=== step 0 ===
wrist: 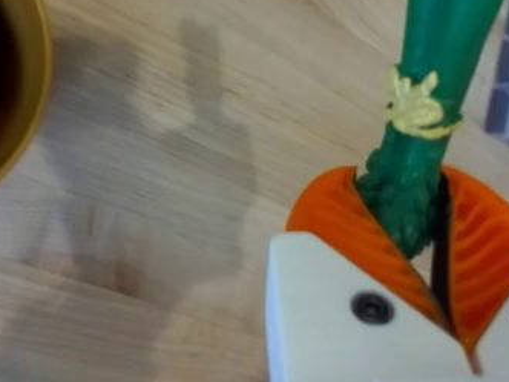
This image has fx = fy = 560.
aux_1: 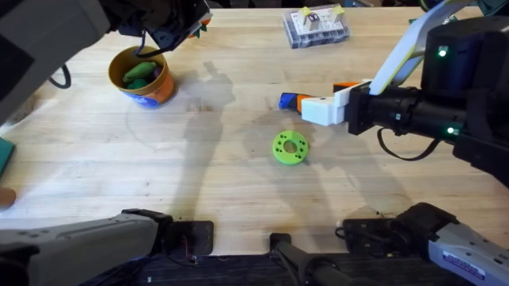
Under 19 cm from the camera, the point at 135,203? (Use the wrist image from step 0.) No.
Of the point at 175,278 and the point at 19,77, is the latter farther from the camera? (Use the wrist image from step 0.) No.
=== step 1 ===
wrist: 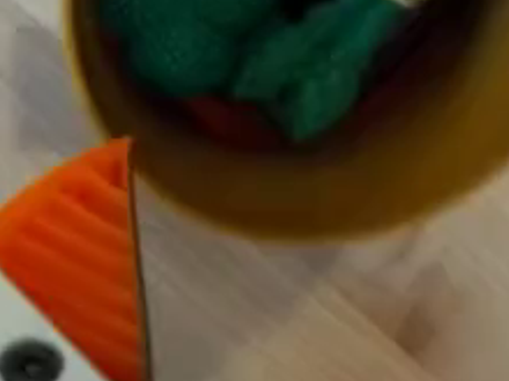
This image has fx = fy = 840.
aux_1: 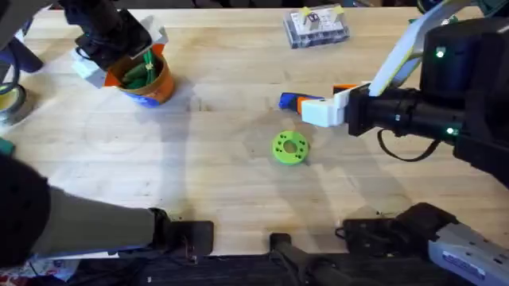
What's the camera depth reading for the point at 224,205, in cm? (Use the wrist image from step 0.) About 37.4 cm from the camera.
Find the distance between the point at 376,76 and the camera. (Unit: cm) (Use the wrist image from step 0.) The depth is 43.2 cm.
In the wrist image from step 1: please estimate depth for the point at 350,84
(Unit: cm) I'd estimate 28.3 cm.
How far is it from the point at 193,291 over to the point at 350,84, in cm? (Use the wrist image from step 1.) I'd say 11.0 cm.
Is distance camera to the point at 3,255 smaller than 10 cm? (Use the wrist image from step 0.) No.
